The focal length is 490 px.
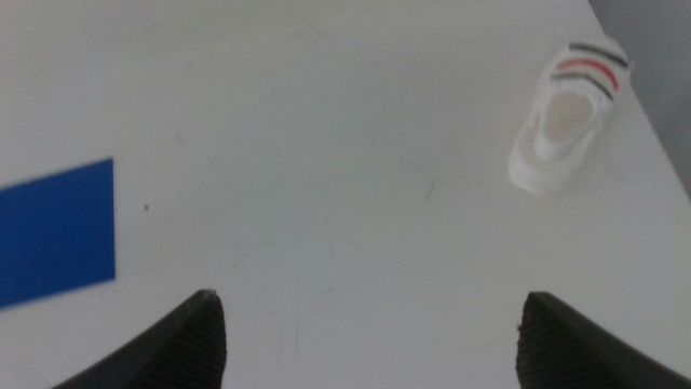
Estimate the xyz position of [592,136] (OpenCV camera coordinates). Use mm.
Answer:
(154, -37, 298)

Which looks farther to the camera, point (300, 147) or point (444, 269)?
point (300, 147)

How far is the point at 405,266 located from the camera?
319 mm

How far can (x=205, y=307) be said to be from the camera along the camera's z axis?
10.2 cm

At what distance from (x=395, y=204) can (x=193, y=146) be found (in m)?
0.167

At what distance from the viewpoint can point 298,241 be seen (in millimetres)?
338

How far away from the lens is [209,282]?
0.337 m

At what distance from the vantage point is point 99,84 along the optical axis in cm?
42.7

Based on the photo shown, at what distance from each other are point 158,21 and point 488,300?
1.217ft

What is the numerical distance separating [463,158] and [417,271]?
0.088 meters

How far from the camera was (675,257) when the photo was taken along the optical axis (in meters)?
0.294

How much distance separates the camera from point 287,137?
0.373 m

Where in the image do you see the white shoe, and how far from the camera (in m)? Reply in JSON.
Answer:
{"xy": [567, 119], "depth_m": 0.297}

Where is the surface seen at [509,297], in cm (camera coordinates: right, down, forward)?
(10.5, 6.2, 30.1)

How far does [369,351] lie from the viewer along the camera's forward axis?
30.2 centimetres

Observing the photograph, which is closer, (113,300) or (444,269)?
(444,269)

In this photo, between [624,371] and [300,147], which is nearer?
[624,371]

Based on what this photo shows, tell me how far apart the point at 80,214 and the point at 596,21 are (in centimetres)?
42.0
